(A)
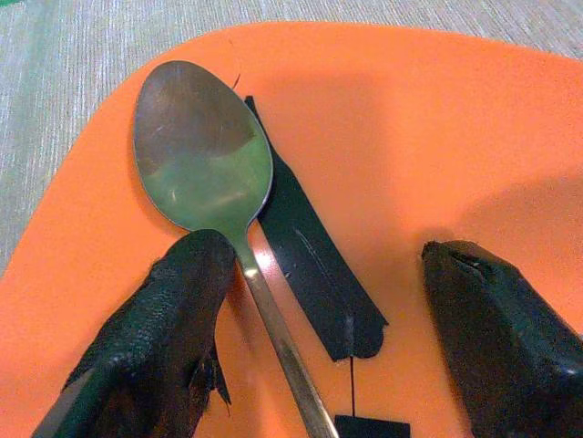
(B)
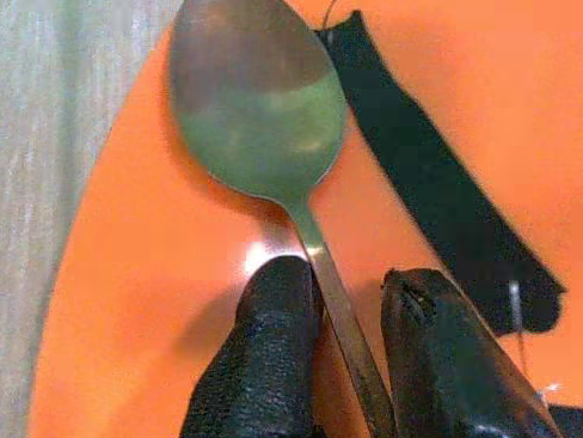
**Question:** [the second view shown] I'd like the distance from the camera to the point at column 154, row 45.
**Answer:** Looks like 135 mm.

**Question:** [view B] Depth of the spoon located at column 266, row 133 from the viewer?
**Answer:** I'd estimate 116 mm.

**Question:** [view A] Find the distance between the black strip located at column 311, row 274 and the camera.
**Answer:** 103 mm, roughly.

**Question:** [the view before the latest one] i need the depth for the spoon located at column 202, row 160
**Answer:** 112 mm.

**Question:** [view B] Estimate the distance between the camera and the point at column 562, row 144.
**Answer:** Close to 112 mm.

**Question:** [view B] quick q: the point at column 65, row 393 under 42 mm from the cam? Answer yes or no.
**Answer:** no

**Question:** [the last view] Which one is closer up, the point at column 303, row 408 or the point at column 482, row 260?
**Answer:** Looks like the point at column 303, row 408.

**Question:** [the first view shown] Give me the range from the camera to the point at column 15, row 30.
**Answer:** It's 165 mm away.

